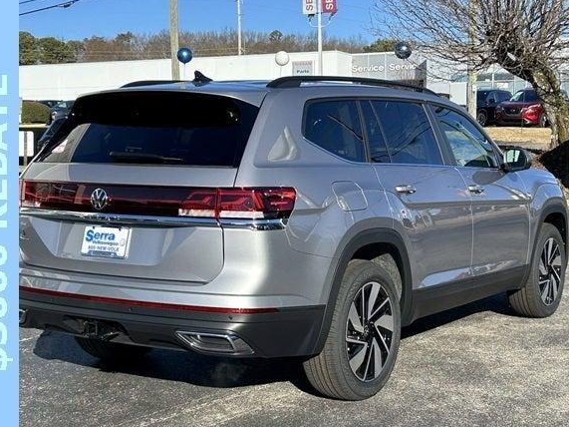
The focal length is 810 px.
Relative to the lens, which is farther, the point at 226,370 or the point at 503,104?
the point at 503,104

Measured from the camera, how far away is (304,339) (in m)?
4.10

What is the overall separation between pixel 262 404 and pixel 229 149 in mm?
1509

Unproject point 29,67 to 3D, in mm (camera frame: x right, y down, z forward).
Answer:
(-19313, -11052, 61404)

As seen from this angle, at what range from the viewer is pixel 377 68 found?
137ft

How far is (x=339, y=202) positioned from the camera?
428cm

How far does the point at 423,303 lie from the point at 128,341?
194cm

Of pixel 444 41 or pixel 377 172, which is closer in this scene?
pixel 377 172

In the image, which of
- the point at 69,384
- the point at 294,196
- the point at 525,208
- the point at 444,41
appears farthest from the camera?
the point at 444,41

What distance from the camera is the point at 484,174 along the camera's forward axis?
584cm

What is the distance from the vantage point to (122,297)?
4.03 m

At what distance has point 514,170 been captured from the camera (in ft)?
20.2

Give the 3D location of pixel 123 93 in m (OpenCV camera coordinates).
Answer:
(-0.90, -0.67, 4.52)

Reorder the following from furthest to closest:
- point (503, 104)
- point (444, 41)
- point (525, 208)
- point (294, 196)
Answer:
point (503, 104) > point (444, 41) > point (525, 208) > point (294, 196)

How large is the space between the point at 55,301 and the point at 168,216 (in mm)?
850

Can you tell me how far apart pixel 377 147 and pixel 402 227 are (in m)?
0.52

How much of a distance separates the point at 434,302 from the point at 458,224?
0.55 metres

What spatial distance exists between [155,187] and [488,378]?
246cm

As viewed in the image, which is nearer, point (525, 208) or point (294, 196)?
point (294, 196)

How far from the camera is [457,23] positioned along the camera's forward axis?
46.4 ft

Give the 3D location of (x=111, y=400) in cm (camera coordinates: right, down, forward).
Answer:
(-101, 109, 471)

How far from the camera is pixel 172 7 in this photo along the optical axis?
24790 millimetres

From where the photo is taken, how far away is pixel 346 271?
4410mm
